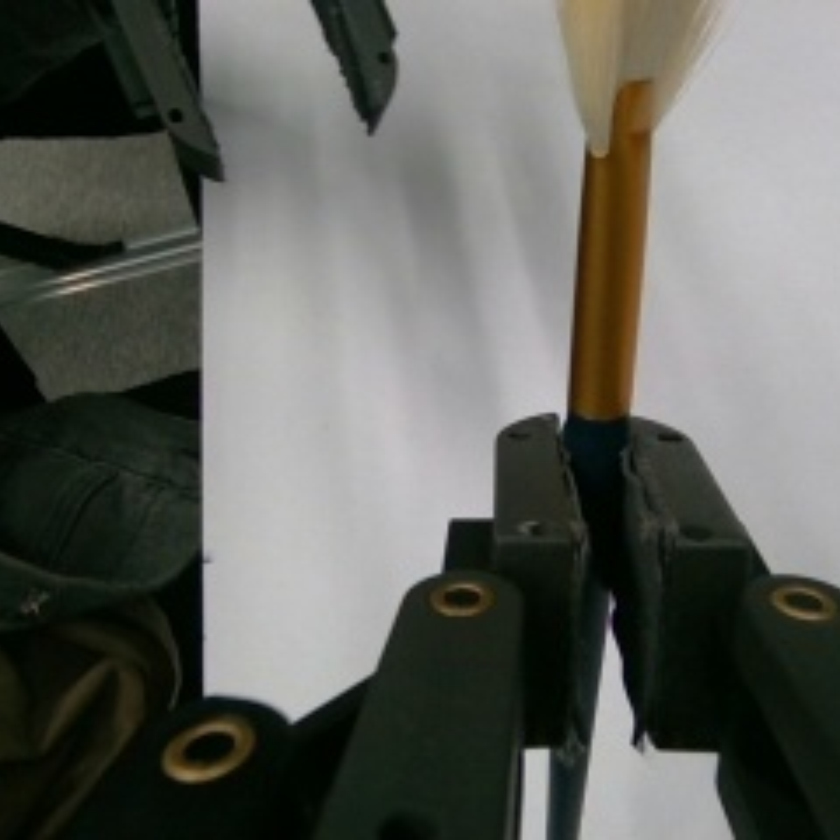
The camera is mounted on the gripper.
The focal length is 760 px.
Longest visible extent of the gold ferrule at <617, 173>? (in cm)

Roughly 3.7 centimeters.

If I'm looking through this camera, how far away is the gold ferrule at <617, 173>? (in cm)

Roughly 8.3 centimeters.

